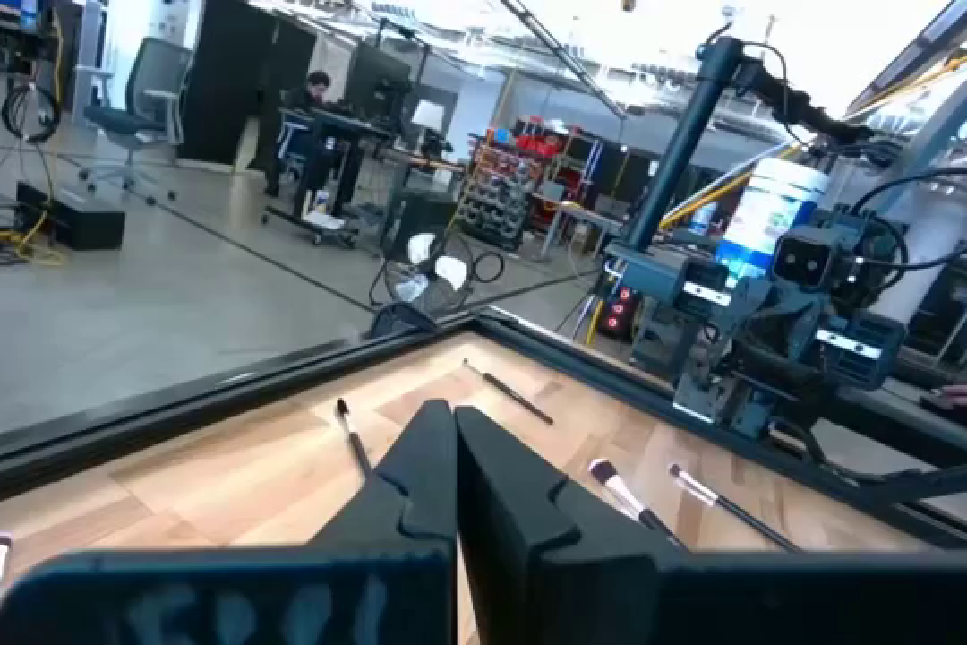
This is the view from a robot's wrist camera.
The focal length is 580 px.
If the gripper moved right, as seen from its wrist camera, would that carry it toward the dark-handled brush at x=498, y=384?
yes
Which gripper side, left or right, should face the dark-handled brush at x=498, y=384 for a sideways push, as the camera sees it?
right
